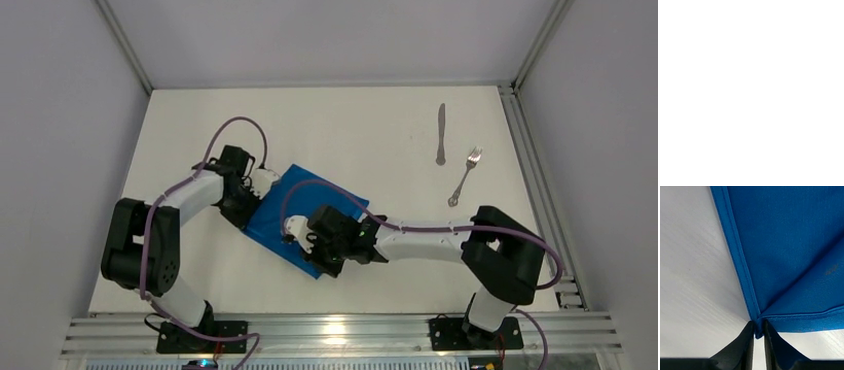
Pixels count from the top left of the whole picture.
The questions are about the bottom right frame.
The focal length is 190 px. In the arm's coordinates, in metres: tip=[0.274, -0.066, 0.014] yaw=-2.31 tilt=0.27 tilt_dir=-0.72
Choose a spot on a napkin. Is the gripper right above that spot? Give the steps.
Napkin: pixel (811, 248)
Going straight down, the gripper lands at: (758, 322)
Error right in the picture ≈ 0.033 m
Error up in the picture ≈ 0.060 m
Picture right, in the arm's axes = (cos(yaw), sin(yaw)) = (cos(-2.31), sin(-2.31)) = (-0.674, -0.739)
Picture up, in the arm's axes = (-sin(yaw), cos(yaw)) = (0.739, -0.674)
Move = error right · picture right + error up · picture up = 0.033 · (-0.674, -0.739) + 0.060 · (0.739, -0.674) = (0.022, -0.065) m
New position = tip + move = (0.274, -0.066) + (0.022, -0.065) = (0.296, -0.131) m
Length of the move = √(0.022² + (-0.065)²) = 0.069 m
Lined up (within 0.02 m)? 0.069 ≥ 0.02, so no
